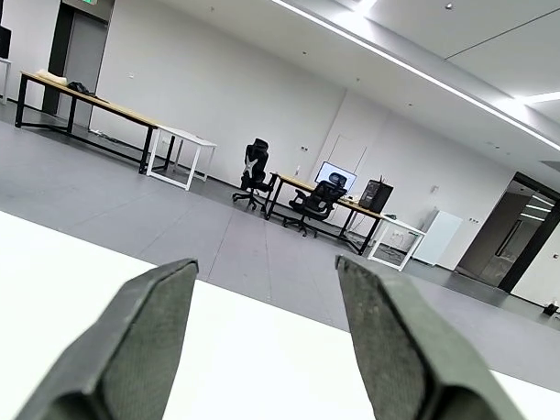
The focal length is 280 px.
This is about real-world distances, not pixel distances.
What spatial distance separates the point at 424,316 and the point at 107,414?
2.60 inches

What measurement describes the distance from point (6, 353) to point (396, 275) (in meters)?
0.305

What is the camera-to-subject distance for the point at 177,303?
8.2cm

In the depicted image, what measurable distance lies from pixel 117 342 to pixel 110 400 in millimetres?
10

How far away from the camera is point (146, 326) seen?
64 mm

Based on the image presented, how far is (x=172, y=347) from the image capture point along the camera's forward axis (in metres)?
0.078

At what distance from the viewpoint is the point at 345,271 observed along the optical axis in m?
0.092

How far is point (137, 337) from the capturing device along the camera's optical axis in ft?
0.195

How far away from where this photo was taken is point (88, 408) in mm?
46

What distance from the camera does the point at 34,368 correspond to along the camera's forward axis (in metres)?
0.211

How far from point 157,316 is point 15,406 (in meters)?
0.223

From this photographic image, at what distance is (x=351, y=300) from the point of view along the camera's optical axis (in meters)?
0.085

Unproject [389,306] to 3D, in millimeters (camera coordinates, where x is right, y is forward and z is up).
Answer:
(25, 62, -22)

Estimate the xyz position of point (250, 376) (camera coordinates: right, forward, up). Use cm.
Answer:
(-3.1, 28.4, -17.7)

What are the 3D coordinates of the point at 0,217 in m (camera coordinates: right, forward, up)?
(-0.378, 0.370, -0.010)

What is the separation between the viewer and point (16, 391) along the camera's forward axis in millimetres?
190
